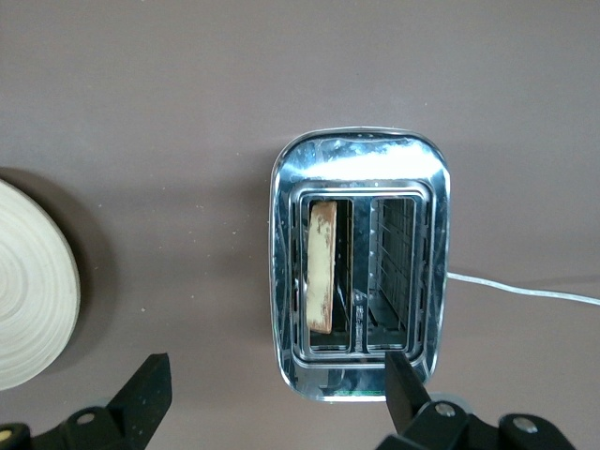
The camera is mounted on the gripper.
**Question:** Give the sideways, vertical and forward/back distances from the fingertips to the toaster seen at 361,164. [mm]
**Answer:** right by 60mm; up by 94mm; forward by 139mm

